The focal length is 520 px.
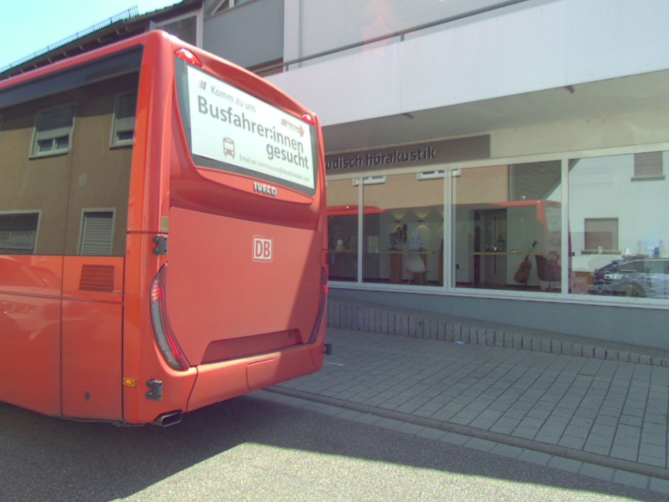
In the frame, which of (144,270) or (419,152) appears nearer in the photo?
(144,270)

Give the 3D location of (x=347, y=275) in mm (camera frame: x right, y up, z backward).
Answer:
(115, -227, -5102)

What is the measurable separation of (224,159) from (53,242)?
1388mm

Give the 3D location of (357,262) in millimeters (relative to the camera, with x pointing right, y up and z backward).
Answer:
(206, -109, -5095)

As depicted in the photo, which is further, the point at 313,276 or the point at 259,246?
the point at 313,276

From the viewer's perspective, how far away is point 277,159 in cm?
397

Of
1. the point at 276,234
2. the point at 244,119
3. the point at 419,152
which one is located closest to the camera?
the point at 244,119

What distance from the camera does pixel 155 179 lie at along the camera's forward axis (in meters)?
3.07

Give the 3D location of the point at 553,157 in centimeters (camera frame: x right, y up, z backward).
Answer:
(355, 151, -910)

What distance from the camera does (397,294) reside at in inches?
411

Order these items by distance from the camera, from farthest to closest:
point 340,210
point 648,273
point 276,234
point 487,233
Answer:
point 487,233
point 648,273
point 340,210
point 276,234

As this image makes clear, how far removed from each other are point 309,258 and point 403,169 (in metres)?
6.46

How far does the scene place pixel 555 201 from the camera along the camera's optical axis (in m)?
13.4

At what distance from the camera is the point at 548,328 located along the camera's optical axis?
9074 mm

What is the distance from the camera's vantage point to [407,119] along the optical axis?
853 cm

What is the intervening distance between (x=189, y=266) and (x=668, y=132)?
25.8ft

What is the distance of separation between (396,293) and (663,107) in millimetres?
5032

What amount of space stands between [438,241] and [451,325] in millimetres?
6196

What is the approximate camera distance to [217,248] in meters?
3.34

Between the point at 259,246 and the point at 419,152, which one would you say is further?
the point at 419,152

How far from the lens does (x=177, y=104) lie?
10.1 feet

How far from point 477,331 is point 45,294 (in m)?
6.70

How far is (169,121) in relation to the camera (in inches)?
121
